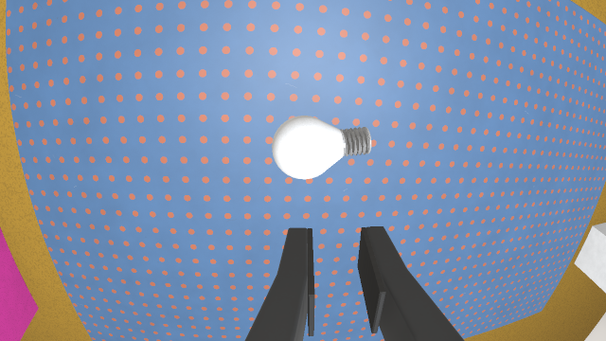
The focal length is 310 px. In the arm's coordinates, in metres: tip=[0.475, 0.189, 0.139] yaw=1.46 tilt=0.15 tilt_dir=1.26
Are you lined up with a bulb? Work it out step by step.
Bulb: pixel (315, 146)
Spot straight below the gripper: (285, 113)
Offset right in the picture ≈ 0.020 m
Offset up in the picture ≈ -0.015 m
Picture right, in the arm's axes = (cos(yaw), sin(yaw)) = (cos(1.46), sin(1.46)) = (0.111, 0.994)
Picture up, in the arm's axes = (-sin(yaw), cos(yaw)) = (-0.994, 0.111)
Move = offset right × picture right + offset up × picture up = 0.020 × (0.111, 0.994) + (-0.015) × (-0.994, 0.111) = (0.017, 0.018) m
Goal = tip + move = (0.475, 0.189) + (0.017, 0.018) = (0.492, 0.207) m
Distance to move = √(0.017² + 0.018²) = 0.025 m
Lined up (within 0.02 m)? 0.025 ≥ 0.02, so no
